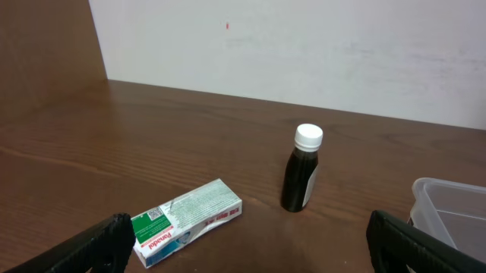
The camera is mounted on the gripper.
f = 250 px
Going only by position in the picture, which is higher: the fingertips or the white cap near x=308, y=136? The white cap near x=308, y=136
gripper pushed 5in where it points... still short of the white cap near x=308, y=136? Yes
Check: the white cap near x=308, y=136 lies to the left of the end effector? No
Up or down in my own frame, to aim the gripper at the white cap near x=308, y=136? Down
